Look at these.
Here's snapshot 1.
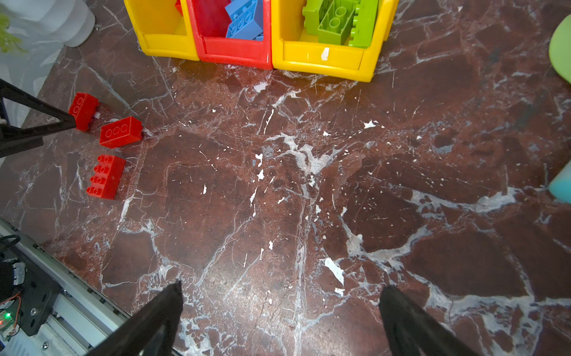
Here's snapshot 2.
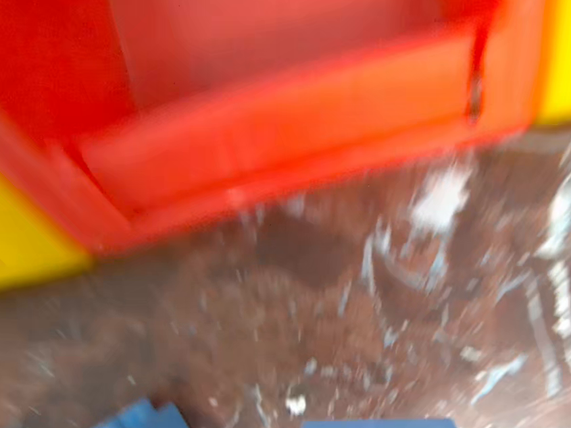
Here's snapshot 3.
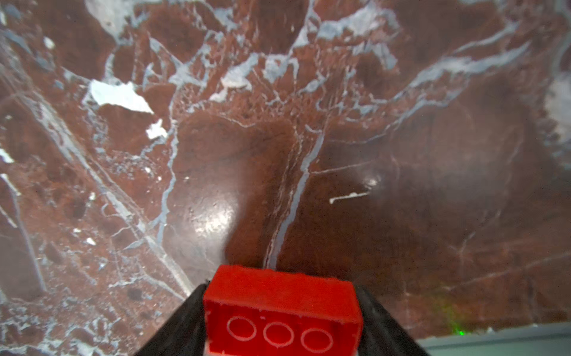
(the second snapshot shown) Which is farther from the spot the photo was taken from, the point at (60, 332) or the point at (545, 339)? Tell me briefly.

The point at (60, 332) sits farther back.

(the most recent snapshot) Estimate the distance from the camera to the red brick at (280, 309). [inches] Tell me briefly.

3.1 in from the camera.

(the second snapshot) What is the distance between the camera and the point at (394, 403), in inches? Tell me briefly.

Somewhere near 5.5 in.

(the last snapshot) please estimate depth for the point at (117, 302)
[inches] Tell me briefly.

It's roughly 4.9 in from the lens.

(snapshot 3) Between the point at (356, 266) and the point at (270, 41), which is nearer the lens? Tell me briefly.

Pretty sure it's the point at (270, 41).

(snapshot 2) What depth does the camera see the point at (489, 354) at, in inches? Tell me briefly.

Roughly 5.3 in.

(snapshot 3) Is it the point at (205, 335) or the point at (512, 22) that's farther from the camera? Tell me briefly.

That's the point at (205, 335).

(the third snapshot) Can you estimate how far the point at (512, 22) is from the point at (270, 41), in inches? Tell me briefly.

They're about 3.0 in apart.

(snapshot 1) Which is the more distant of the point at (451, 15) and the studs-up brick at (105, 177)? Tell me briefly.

The studs-up brick at (105, 177) is farther.

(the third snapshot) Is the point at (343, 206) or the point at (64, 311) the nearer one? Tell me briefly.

The nearer one is the point at (343, 206).

